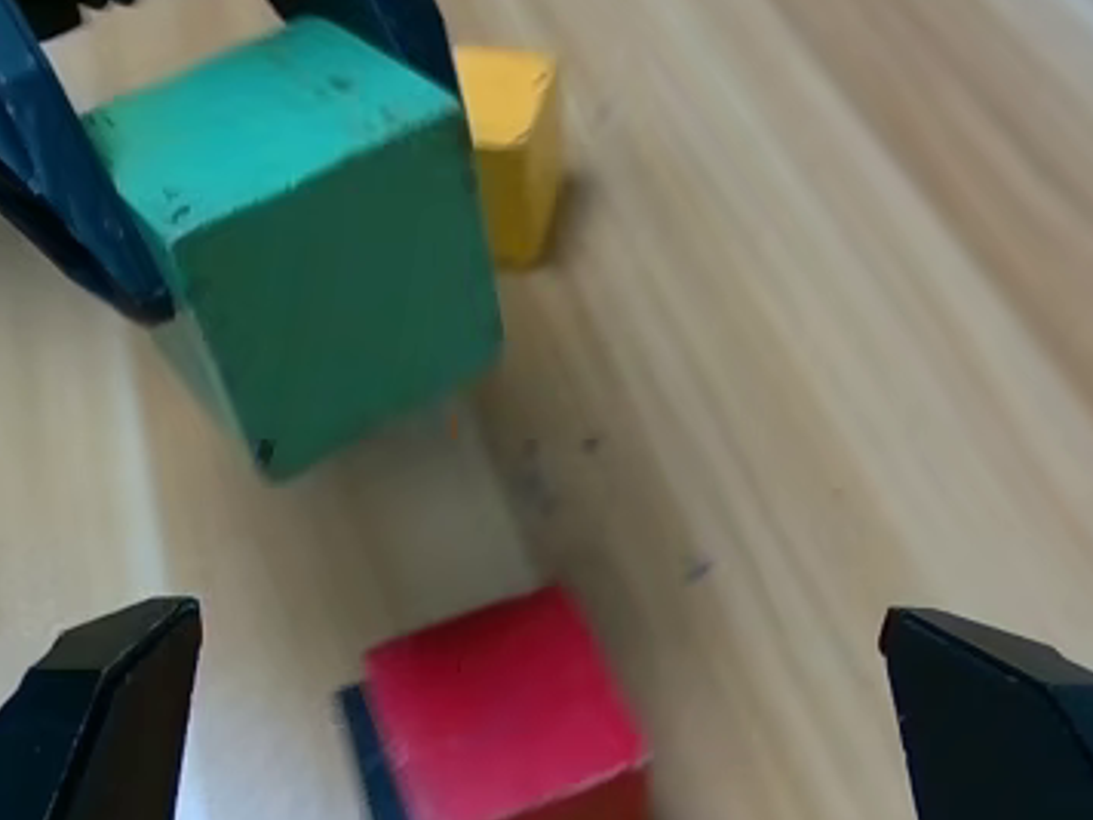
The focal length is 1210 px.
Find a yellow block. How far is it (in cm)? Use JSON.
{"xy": [511, 142], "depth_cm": 29.8}
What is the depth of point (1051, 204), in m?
0.32
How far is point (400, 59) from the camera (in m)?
0.17
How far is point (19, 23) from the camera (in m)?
0.15
